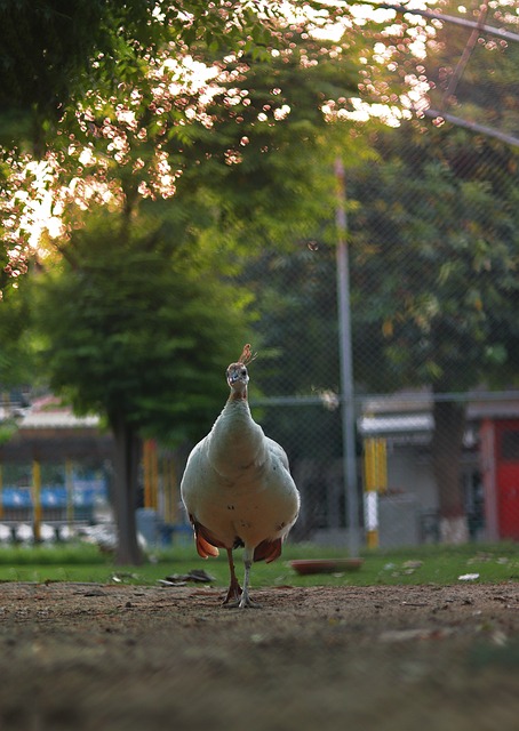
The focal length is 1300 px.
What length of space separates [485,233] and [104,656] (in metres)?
14.6

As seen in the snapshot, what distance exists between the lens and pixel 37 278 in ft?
47.4

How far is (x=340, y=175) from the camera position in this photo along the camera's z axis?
1559cm

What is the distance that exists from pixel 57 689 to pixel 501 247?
50.2 ft

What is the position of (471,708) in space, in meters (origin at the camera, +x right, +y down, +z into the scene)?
(0.49, 0.79, 3.00)

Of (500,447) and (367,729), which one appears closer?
(367,729)

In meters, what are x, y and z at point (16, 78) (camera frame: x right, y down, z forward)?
(-1.38, -1.63, 7.39)

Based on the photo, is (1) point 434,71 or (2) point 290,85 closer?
(2) point 290,85

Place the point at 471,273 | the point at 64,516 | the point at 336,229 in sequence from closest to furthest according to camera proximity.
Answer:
the point at 336,229
the point at 471,273
the point at 64,516

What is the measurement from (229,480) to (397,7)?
21.2 ft

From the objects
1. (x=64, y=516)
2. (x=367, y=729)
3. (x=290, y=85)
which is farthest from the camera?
(x=64, y=516)

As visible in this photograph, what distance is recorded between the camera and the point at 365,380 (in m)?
18.1

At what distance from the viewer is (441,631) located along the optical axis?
4.73m

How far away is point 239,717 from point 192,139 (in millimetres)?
7912

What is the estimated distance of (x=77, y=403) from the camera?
14688 mm

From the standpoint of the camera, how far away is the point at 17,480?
2706 cm

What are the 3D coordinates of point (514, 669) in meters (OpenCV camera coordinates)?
(0.70, 0.84, 3.58)

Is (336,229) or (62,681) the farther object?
(336,229)

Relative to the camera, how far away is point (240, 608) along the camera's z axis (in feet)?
25.0

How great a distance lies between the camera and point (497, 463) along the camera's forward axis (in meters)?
20.7

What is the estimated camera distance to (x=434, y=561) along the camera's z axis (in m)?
12.5

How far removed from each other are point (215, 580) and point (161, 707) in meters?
7.48

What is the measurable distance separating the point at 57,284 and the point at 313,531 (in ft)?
23.8
